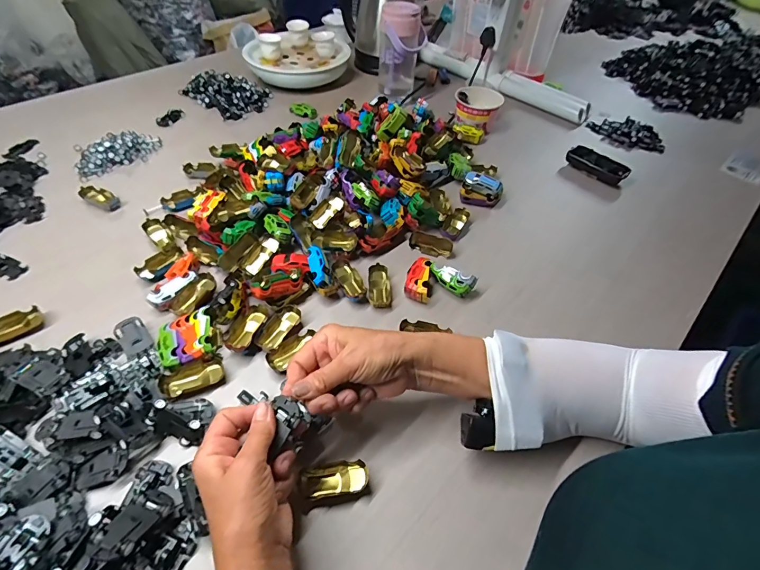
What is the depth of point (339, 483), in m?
0.356
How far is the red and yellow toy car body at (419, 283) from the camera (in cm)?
52.5
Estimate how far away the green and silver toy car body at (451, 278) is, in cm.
52.2
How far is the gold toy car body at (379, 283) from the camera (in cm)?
52.3
